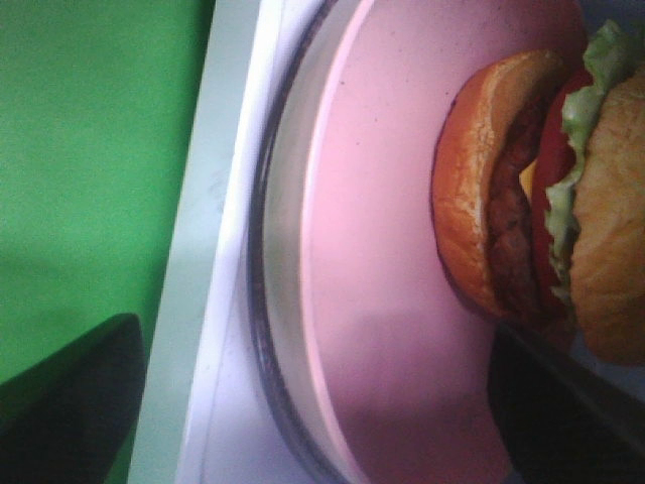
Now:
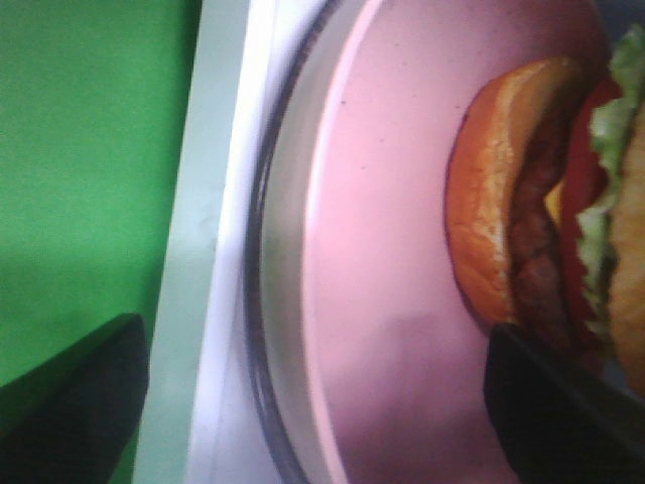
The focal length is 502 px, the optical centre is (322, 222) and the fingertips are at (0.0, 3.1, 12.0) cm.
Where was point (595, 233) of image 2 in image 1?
[561, 205]
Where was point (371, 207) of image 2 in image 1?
[362, 180]
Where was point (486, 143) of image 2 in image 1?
[470, 126]
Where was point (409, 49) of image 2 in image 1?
[404, 37]
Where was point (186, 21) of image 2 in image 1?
[201, 6]
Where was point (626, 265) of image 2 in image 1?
[586, 234]
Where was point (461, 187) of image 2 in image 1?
[446, 166]
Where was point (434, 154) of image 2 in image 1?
[424, 136]
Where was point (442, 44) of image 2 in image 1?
[434, 34]
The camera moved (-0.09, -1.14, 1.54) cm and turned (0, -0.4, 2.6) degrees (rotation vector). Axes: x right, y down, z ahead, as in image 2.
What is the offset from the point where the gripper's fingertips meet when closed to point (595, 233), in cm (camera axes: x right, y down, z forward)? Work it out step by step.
In image 1: (561, 205)
Lens distortion: small
With the camera's turn undone = (561, 205) rotated by (0, 0.4, -2.6) degrees = (564, 194)
Shift in y = 194 - 233 = -39 px
Pixels from centre = 194 - 222 = -28 px
Depth = (focal length * move down - pixels from centre * move ahead) / shift = (502 * (-1.14) - (-28) * 1.54) / (-39) = (-572.28 - (-43.12)) / (-39) = -529.16 / (-39) = 13.6 cm
Right of the camera = (x - centre x) * depth / focal length = (595 - 322) * 13.6 / 502 = 7.4 cm
Down from the camera = (y - centre y) * depth / focal length = (233 - 222) * 13.6 / 502 = 0.3 cm
From the fingertips = (right, down, depth) - fingertips = (7.4, 0.3, 13.6) - (0.0, 3.1, 12.0) = (7.4, -2.8, 1.6) cm
Is that point where the fingertips would close? no
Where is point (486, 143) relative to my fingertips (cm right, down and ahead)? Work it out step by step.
In image 1: (470, 126)
Lens distortion: small
With the camera's turn undone = (470, 126) rotated by (0, 0.4, -2.6) degrees = (469, 119)
Shift in y = 119 - 143 = -24 px
Pixels from centre = 119 - 222 = -103 px
Depth = (focal length * move down - pixels from centre * move ahead) / shift = (502 * (-1.14) - (-103) * 1.54) / (-24) = (-572.28 - (-158.62)) / (-24) = -413.66 / (-24) = 17.2 cm
Right of the camera = (x - centre x) * depth / focal length = (486 - 322) * 17.2 / 502 = 5.6 cm
Down from the camera = (y - centre y) * depth / focal length = (143 - 222) * 17.2 / 502 = -2.7 cm
From the fingertips = (right, down, depth) - fingertips = (5.6, -2.7, 17.2) - (0.0, 3.1, 12.0) = (5.6, -5.8, 5.2) cm
Is that point where the fingertips would close? no
